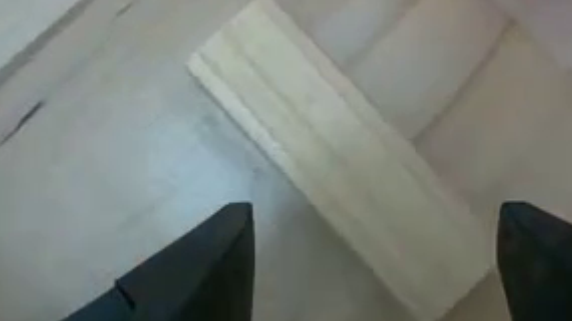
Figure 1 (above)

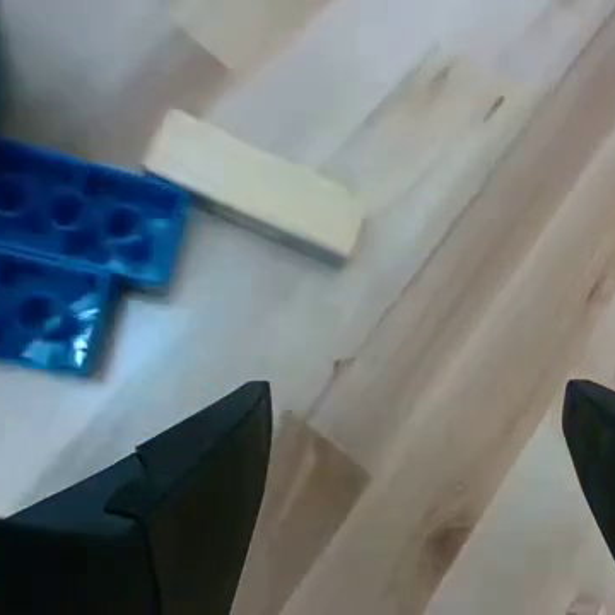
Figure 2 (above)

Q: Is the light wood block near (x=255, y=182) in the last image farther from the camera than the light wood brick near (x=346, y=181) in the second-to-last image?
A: yes
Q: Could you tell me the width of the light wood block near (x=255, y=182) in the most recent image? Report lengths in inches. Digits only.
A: 1.1
